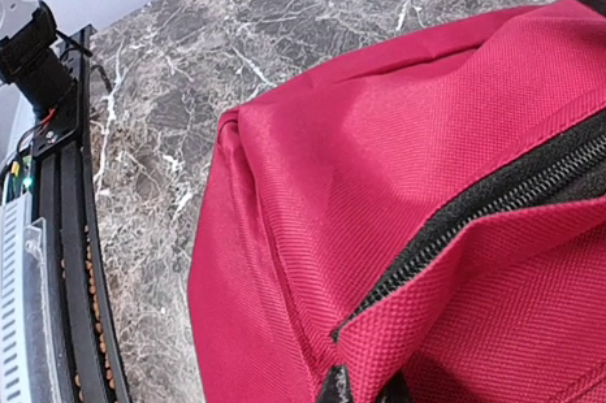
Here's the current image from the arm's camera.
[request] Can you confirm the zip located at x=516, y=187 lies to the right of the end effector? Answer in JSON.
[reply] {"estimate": true}
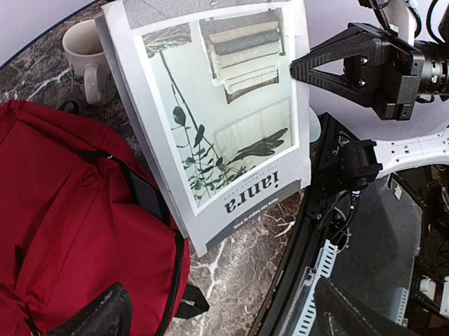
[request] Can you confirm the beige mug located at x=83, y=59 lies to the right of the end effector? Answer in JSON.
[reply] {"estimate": false}
